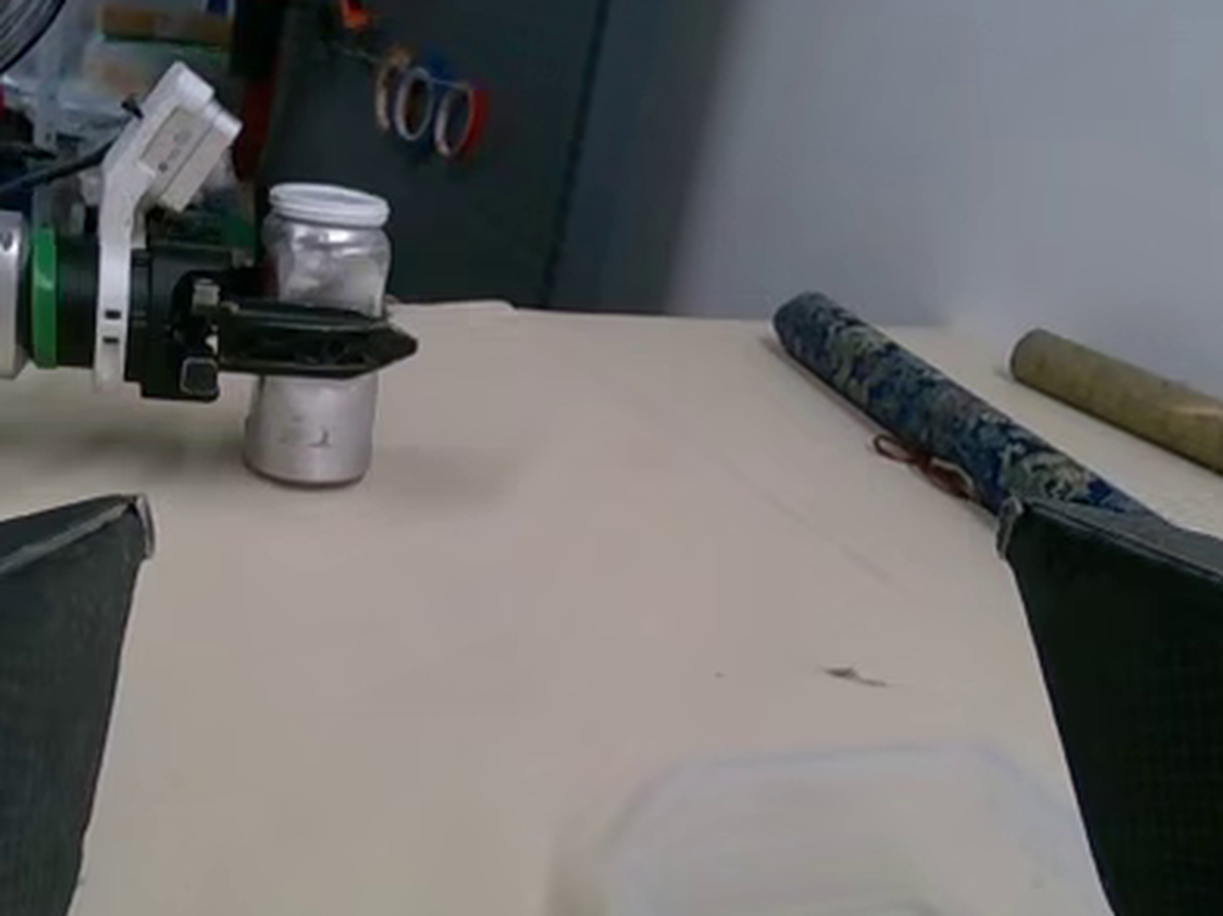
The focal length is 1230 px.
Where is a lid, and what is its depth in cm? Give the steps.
Position in the image: (302, 200)
Endpoints: (270, 197), (390, 212)
Apparent size = √((390 - 270)² + (212 - 197)²) = 121 px
True size ≈ 4.5 cm
Distance from the camera = focal length · true size / apparent size = 1230 · 4.5 / 121 = 45.7 cm
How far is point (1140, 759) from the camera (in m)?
0.082
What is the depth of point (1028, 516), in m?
0.101
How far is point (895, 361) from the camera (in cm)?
67.2
